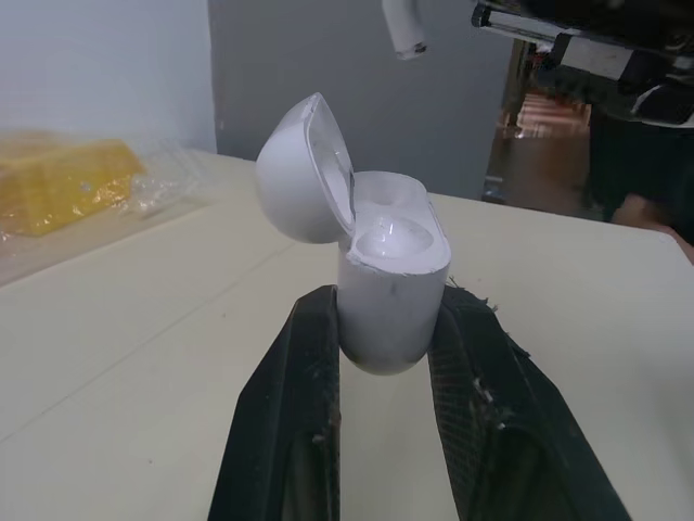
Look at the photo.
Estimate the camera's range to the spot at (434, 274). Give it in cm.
The depth is 7.2 cm.

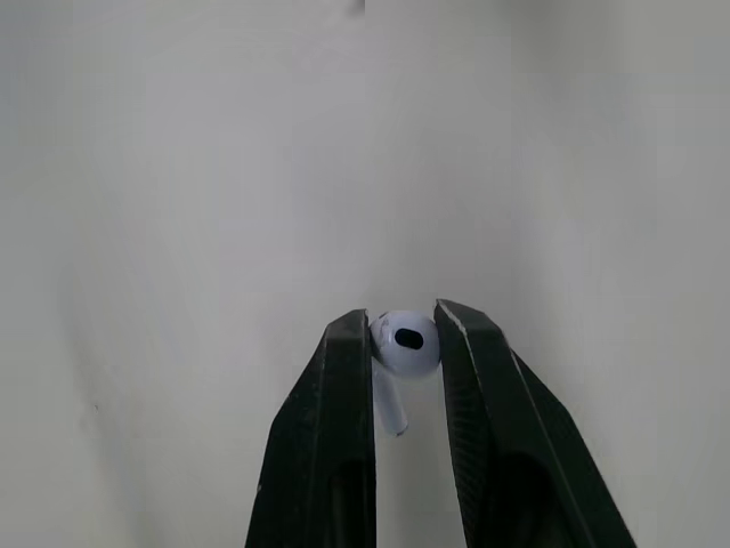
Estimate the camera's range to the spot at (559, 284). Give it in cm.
The depth is 14.4 cm.

